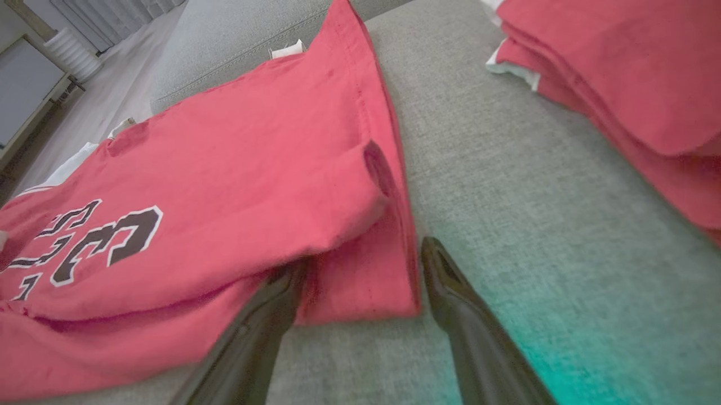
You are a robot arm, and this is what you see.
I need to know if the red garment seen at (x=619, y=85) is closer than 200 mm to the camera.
Yes.
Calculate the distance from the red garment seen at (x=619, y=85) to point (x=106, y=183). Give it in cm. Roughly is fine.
Best guess: 31 cm.
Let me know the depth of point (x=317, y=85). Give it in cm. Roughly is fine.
Close to 17 cm.
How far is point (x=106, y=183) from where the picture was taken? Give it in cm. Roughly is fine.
About 21 cm from the camera.
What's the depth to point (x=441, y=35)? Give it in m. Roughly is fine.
Point (x=441, y=35) sits about 0.17 m away.
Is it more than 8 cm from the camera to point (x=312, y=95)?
Yes.
